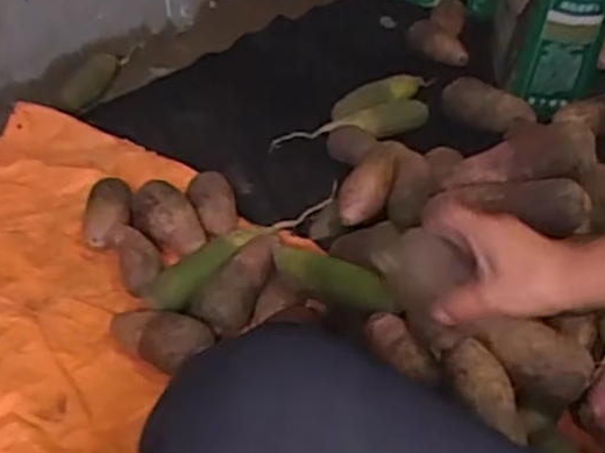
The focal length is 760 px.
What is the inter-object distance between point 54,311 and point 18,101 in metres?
0.483

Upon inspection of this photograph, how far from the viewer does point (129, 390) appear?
2.842ft

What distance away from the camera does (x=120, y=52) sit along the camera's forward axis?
1.527 metres

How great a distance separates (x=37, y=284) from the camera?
101.3 centimetres

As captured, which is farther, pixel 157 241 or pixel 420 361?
pixel 157 241

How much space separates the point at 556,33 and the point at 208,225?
2.378 ft

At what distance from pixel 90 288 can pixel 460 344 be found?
1.636 feet

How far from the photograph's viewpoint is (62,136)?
127.3 cm

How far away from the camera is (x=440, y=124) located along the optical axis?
4.645 feet

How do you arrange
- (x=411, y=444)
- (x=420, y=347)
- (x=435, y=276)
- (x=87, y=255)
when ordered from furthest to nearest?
(x=87, y=255)
(x=420, y=347)
(x=435, y=276)
(x=411, y=444)

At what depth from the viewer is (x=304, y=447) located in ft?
0.959

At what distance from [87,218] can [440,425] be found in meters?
0.843

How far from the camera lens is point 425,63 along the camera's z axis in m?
1.635

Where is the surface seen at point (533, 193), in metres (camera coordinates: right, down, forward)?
(0.245, -0.033, 0.842)

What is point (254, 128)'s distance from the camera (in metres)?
1.472

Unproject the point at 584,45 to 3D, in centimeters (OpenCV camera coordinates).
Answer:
(48.3, -30.7, 138.9)

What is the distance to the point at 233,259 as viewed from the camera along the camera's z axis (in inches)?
37.72

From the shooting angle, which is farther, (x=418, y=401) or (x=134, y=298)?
(x=134, y=298)

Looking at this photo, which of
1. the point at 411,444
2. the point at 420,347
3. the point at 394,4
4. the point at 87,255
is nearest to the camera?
the point at 411,444

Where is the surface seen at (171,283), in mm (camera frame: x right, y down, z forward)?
(-167, 72, 954)

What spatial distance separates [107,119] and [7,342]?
601mm

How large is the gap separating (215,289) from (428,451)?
64.4cm

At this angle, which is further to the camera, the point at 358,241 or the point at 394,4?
the point at 394,4
